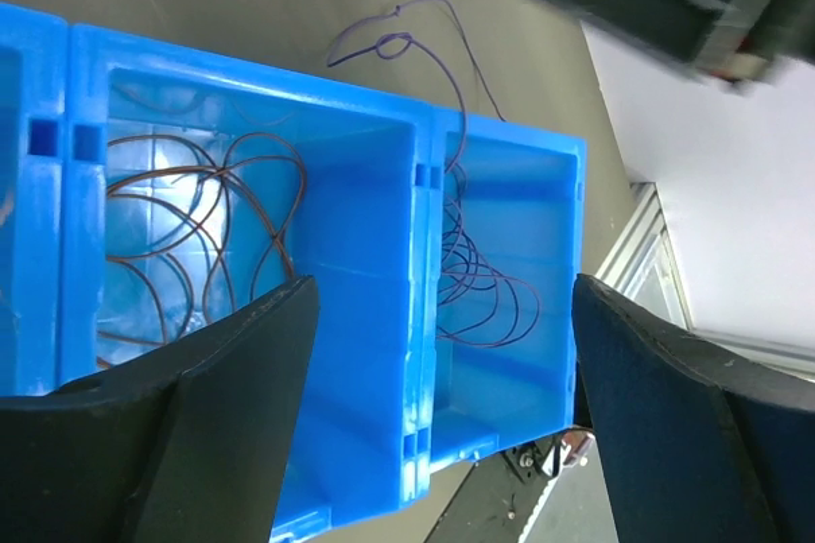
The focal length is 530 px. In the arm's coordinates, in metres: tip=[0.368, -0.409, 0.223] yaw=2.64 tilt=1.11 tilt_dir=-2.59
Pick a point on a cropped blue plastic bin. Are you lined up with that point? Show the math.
Cropped blue plastic bin: at (31, 37)
Going straight down, the gripper lands at: (193, 261)
Gap right in the picture: about -0.086 m
Gap up in the picture: about 0.073 m
Picture right, in the arm's axes = (cos(yaw), sin(yaw)) = (cos(2.64), sin(2.64)) = (-0.877, 0.481)
Picture up, in the arm's axes = (-sin(yaw), cos(yaw)) = (-0.481, -0.877)
Move = gap right * picture right + gap up * picture up = -0.086 * (-0.877, 0.481) + 0.073 * (-0.481, -0.877) = (0.040, -0.105) m
New position = tip + move = (0.368, -0.409) + (0.040, -0.105) = (0.408, -0.514) m
Distance to move = sqrt(0.040^2 + (-0.105)^2) = 0.112 m
Lined up (within 0.02 m)? 0.112 >= 0.02, so no
